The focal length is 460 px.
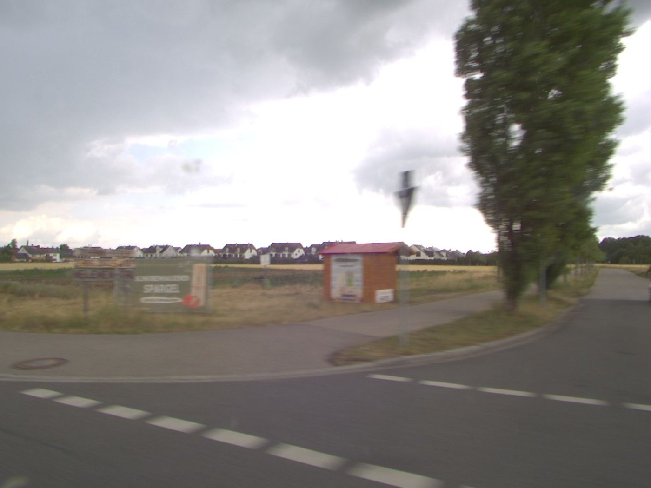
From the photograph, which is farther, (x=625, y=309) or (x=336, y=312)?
(x=625, y=309)

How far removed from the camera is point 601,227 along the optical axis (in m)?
29.7

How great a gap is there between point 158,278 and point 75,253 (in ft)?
14.5

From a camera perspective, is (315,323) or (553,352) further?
(315,323)

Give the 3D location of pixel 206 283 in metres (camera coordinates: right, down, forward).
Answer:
(-3.90, 1.25, 14.71)

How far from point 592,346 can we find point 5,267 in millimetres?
81102

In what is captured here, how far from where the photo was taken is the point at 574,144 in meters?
11.9

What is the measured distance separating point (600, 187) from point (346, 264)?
1013 centimetres

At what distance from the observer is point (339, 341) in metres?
9.16

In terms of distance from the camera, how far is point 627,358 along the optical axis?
327 inches

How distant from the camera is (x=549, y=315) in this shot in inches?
563

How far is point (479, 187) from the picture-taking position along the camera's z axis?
43.9 feet

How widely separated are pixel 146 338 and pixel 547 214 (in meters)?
10.0

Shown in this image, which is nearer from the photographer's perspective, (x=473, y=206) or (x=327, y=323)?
(x=327, y=323)

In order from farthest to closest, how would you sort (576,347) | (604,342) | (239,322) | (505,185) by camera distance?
(505,185)
(239,322)
(604,342)
(576,347)

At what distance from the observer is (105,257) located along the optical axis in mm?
10964

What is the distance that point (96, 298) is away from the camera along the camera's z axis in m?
20.5

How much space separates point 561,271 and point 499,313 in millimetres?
7485

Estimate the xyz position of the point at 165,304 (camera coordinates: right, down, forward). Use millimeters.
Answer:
(-5337, 1928, 14861)

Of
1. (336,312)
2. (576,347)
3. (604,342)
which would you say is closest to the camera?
(576,347)

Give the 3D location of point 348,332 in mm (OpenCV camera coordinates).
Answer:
(502, 1914, 10201)

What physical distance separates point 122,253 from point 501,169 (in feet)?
33.2

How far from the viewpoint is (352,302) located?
1790 cm
